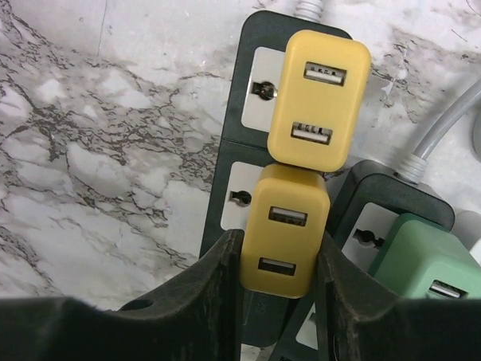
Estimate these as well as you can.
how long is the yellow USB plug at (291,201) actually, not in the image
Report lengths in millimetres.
46 millimeters
